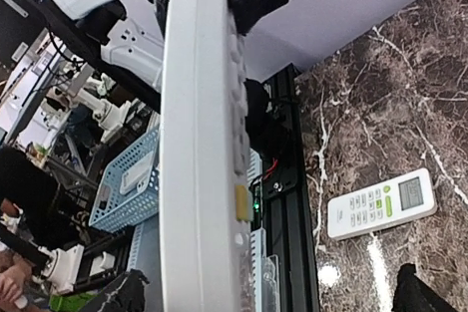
The white air-conditioner remote near 394,201 lies ahead of the gripper tips, along the gripper axis, by 0.230 m.
The TCP must translate sideways to align with the white air-conditioner remote near 394,201, by 0.145 m to the right.
